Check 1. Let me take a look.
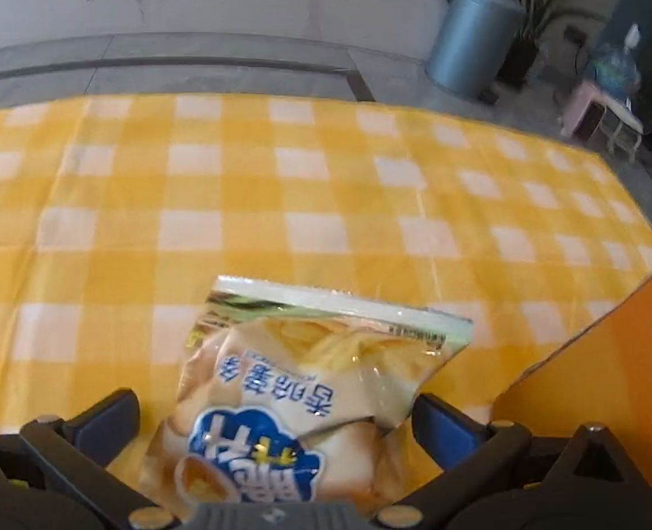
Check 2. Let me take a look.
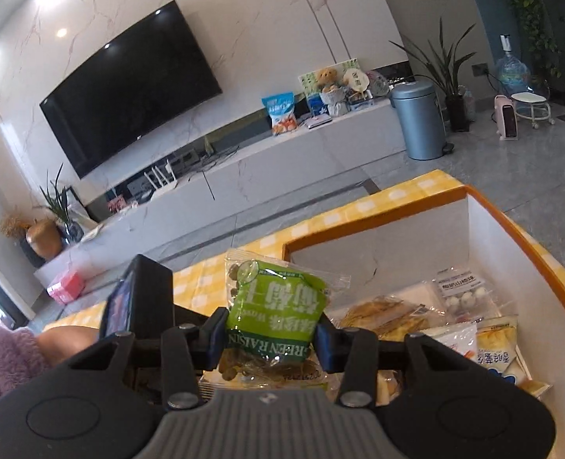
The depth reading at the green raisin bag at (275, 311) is 5 inches.
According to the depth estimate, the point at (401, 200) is 18 inches from the camera.
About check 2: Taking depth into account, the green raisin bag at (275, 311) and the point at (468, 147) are 68 inches apart.
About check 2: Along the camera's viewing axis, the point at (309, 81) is 66 inches out.
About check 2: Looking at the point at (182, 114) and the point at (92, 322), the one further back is the point at (182, 114).
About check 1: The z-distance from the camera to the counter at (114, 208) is 8 inches.
